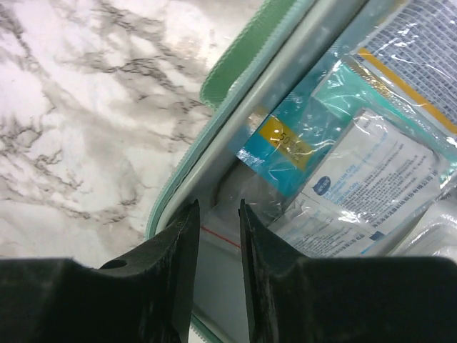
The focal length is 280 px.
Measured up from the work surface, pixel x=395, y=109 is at 4.6 centimetres.
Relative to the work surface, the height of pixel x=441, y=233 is 1.6 centimetres.
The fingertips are 5.1 centimetres off the work surface.
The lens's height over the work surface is 18.5 centimetres.
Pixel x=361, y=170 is 4.7 centimetres above the work surface.
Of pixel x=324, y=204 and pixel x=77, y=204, pixel x=324, y=204 is higher.
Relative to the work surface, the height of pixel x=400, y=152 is 4.5 centimetres.
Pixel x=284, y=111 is 5.1 centimetres above the work surface.
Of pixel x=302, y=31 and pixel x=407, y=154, pixel x=407, y=154 is lower.
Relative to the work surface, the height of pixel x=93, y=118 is 0.0 centimetres.
